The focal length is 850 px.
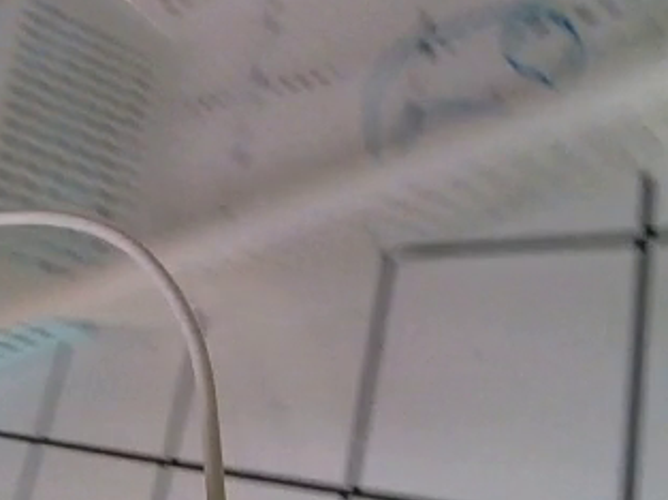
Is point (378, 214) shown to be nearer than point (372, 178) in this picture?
No

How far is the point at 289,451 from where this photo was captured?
1.154ft

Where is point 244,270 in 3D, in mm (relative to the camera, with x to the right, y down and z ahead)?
(-36, 8, 333)

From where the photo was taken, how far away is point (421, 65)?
39.2cm

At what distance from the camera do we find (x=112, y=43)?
0.476 meters

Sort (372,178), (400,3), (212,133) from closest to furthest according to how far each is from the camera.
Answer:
(372,178) → (400,3) → (212,133)

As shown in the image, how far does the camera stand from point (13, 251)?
382 millimetres

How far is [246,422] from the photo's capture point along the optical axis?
14.59 inches

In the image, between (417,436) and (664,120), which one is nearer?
(664,120)

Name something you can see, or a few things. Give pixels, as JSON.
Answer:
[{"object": "thin white wire", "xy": [212, 443]}]

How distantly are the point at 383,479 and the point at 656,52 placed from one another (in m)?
0.182

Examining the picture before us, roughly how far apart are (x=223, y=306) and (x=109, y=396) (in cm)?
8.1

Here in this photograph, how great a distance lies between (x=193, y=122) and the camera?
46.8 centimetres

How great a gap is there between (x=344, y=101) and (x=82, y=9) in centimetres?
17.1

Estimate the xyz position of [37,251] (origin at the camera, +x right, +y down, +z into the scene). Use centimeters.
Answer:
(-14.3, 0.1, 39.2)

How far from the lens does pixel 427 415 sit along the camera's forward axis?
0.326 meters

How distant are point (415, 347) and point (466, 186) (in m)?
0.083

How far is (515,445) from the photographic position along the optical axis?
304 mm
